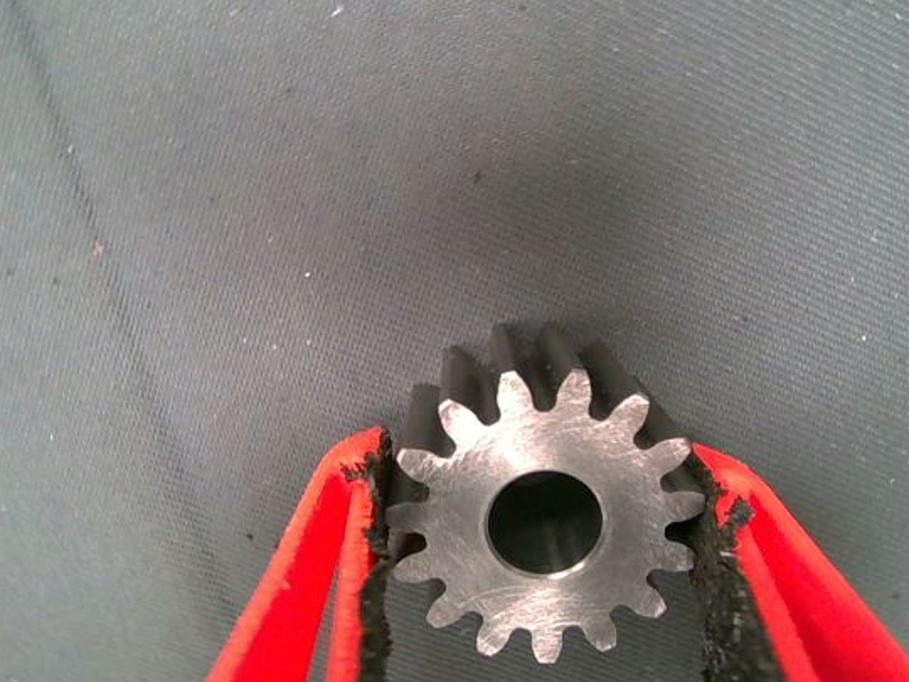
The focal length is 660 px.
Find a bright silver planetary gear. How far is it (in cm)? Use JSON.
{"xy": [546, 512], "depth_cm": 8.5}
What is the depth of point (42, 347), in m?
0.10
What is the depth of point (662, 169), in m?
0.10
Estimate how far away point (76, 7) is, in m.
0.09
